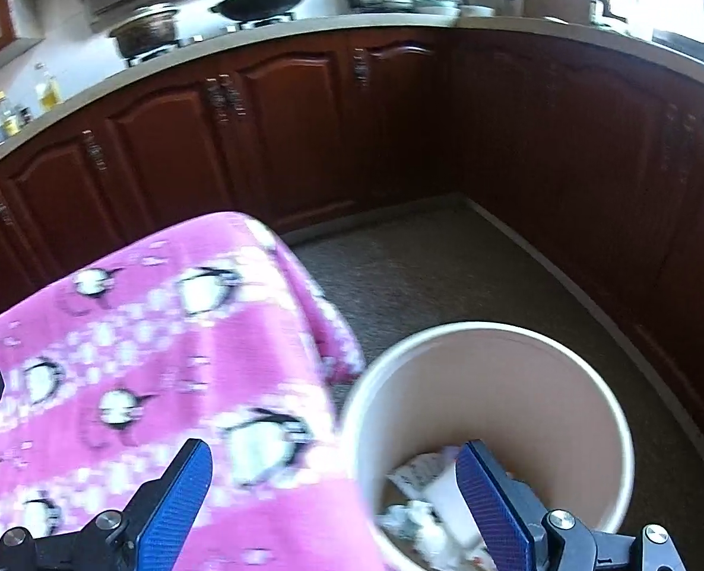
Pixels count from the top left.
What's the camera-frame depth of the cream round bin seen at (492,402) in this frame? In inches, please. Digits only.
15.8
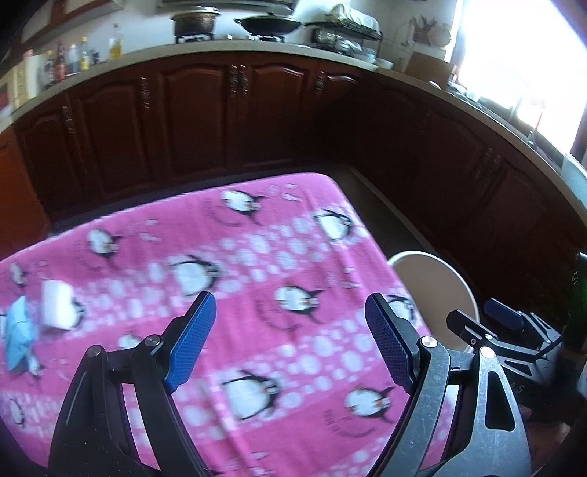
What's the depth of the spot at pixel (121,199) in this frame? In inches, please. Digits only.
37.5
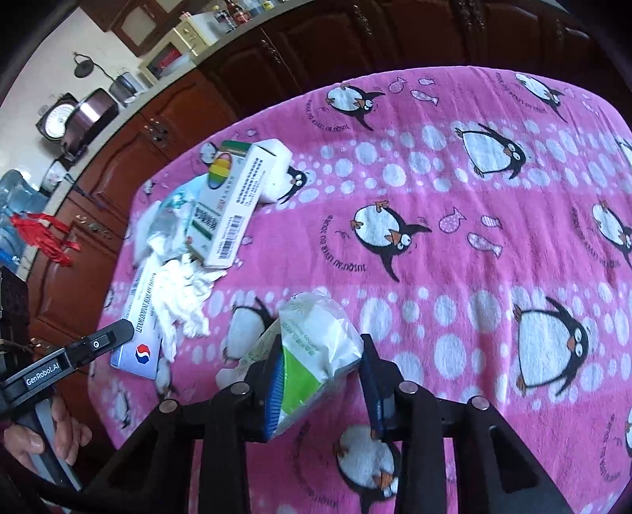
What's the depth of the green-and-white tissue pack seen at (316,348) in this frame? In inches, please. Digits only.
4.0
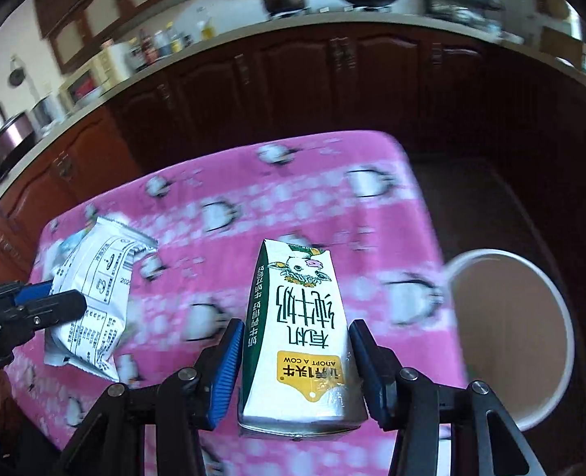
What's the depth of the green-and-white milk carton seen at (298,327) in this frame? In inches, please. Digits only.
3.8
